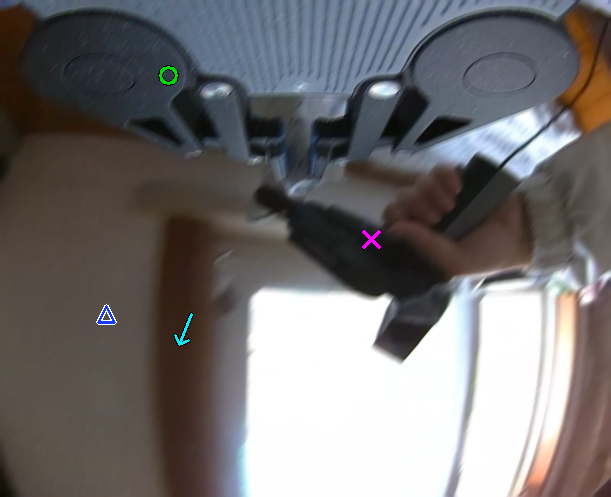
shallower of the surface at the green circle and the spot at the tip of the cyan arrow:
the surface at the green circle
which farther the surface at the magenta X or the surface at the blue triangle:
the surface at the blue triangle
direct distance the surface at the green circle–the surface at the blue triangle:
32.9 centimetres
